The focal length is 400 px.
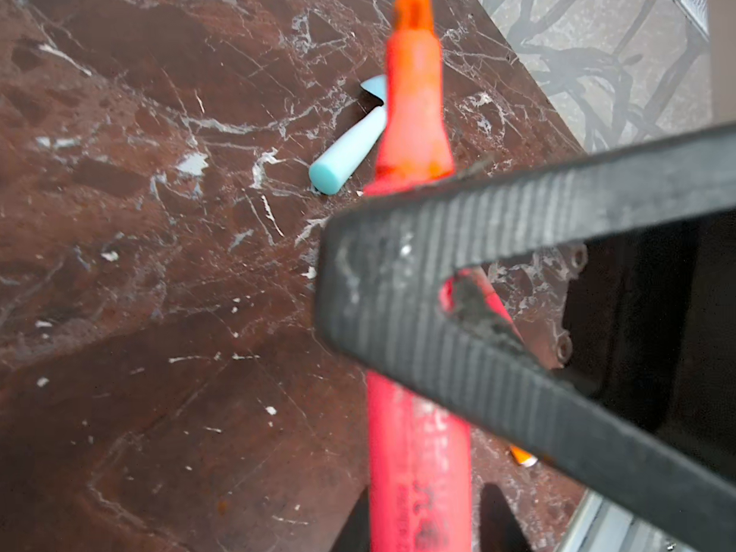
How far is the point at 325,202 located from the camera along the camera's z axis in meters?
0.317

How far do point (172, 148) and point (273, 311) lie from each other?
0.398 feet

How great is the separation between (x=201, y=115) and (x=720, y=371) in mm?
326

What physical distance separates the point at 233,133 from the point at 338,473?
9.05 inches

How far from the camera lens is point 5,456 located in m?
0.187

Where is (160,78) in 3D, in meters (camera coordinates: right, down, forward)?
(-0.139, -0.128, 0.305)

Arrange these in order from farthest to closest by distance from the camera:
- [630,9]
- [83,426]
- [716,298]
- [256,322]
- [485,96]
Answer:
1. [630,9]
2. [485,96]
3. [256,322]
4. [83,426]
5. [716,298]

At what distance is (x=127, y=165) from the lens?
26.6 centimetres

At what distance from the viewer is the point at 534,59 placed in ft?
2.243

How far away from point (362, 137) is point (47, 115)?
0.192 metres

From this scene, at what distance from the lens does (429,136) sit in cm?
6.3

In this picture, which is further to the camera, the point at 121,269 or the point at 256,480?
the point at 121,269

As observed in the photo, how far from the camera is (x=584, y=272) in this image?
0.280ft

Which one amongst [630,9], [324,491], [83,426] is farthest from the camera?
[630,9]

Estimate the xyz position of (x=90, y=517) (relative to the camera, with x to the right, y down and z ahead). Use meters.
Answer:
(-0.113, 0.094, 0.187)

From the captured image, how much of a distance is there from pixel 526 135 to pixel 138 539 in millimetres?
538

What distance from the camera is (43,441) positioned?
194 millimetres

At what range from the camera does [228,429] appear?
22.1 cm

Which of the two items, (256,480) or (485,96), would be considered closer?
(256,480)

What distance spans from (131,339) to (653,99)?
716 mm

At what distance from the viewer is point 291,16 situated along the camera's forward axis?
0.405 m

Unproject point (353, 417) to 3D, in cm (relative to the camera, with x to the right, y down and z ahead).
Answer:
(-0.6, 8.1, 24.9)

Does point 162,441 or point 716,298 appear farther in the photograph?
point 162,441
